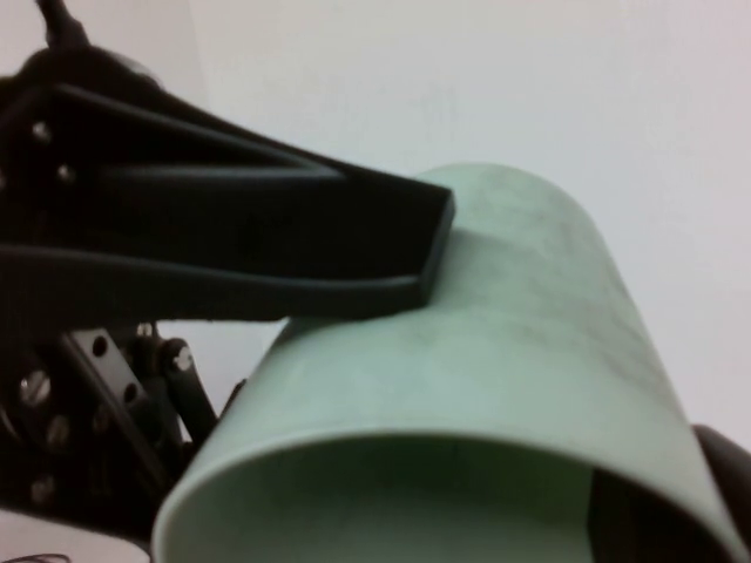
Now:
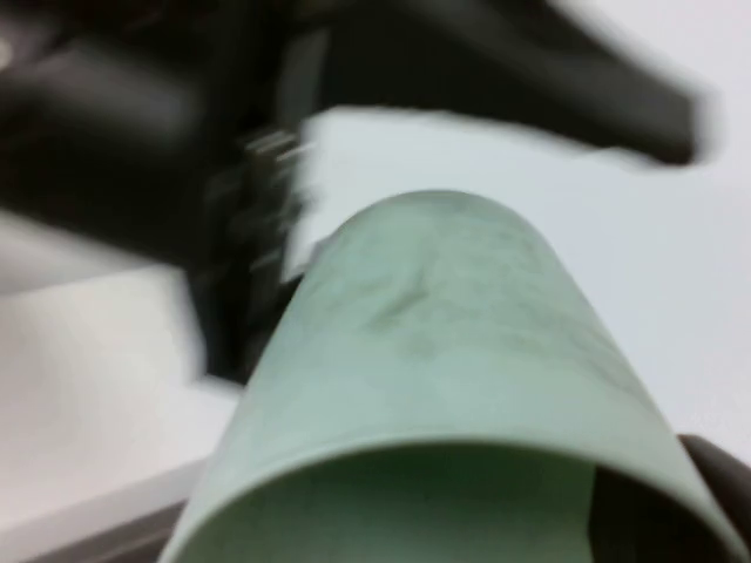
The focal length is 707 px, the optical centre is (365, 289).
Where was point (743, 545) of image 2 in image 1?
on the gripper
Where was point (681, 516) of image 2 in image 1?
on the gripper
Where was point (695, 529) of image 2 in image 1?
on the gripper
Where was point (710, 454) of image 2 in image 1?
on the gripper
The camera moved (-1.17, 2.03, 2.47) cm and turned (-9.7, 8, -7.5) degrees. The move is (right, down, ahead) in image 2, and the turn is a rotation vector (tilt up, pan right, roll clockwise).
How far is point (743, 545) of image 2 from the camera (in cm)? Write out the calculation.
In image 1: it moves with the camera, so can't triangulate
Depth by eye ≈ 8.9 cm
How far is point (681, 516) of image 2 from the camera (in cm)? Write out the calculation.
In image 1: it moves with the camera, so can't triangulate
Depth by eye ≈ 8.6 cm
